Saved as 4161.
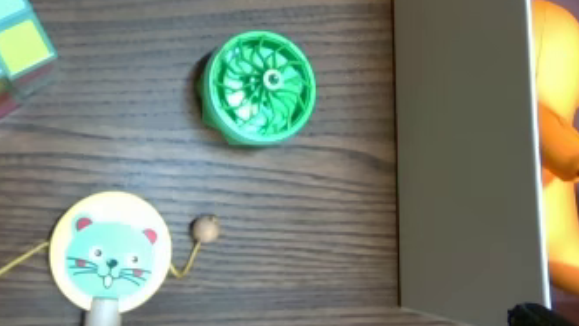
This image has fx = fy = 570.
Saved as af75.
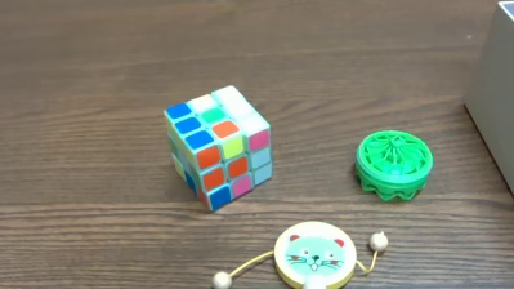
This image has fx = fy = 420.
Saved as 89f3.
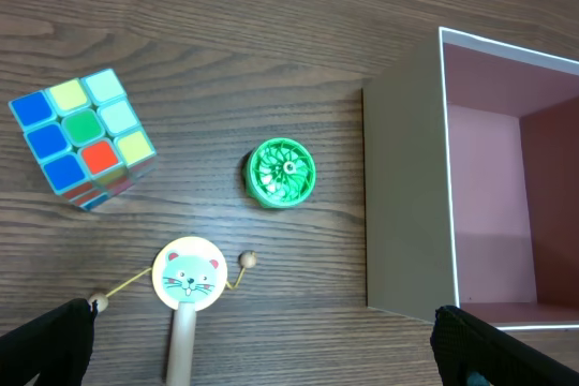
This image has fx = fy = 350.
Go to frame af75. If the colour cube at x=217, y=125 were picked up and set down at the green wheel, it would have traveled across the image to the right.
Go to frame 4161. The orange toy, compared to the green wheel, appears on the right side in the image.
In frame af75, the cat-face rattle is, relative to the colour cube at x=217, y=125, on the right.
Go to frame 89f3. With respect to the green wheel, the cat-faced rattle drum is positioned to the left in the frame.
